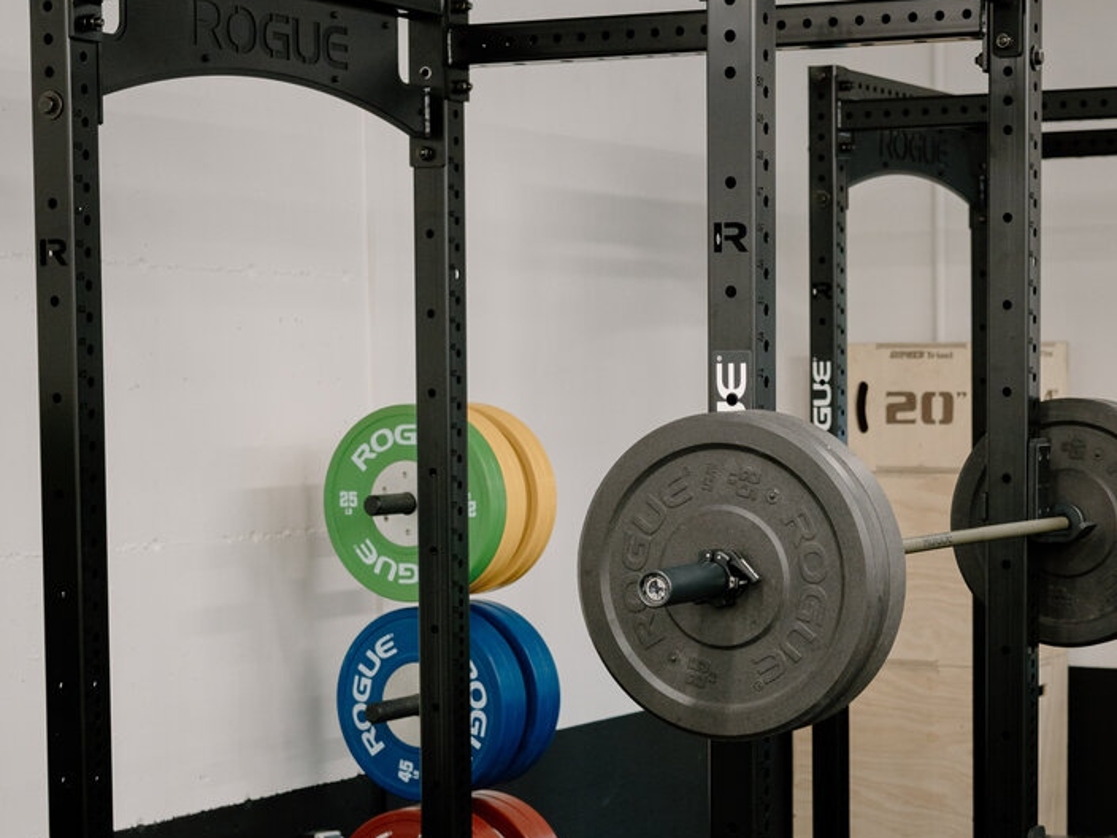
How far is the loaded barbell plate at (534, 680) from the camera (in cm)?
447.7
